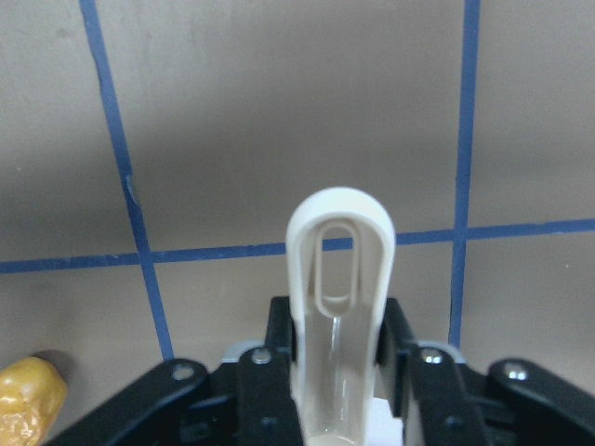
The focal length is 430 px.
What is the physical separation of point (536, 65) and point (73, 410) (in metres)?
0.46

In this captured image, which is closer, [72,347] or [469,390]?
[469,390]

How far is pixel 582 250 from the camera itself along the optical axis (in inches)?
13.34

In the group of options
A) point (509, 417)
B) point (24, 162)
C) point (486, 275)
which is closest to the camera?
point (509, 417)

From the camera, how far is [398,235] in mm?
330

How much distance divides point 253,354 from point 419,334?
10.97 inches

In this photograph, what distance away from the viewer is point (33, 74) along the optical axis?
28.8 centimetres

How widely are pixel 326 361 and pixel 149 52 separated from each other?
232 millimetres

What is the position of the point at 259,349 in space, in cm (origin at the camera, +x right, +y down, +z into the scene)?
(-1.1, 3.4, 11.3)

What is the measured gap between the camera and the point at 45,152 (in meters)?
0.30

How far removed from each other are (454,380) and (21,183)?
32.8 centimetres

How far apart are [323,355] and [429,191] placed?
0.19 m

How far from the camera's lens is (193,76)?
0.946ft

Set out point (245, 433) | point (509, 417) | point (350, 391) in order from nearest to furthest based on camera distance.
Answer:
1. point (245, 433)
2. point (509, 417)
3. point (350, 391)

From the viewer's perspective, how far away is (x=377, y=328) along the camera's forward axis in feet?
0.47

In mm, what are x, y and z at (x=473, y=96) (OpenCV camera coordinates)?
(118, -86, 294)

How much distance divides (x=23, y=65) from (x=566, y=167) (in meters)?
0.39

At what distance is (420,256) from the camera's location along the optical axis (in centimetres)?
33.4

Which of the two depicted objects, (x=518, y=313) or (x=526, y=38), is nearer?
(x=526, y=38)

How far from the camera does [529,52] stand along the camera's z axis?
0.937 ft

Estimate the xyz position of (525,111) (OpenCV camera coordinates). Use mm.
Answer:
(155, -76, 297)

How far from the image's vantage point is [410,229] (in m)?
0.33

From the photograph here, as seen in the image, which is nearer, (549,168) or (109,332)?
(549,168)
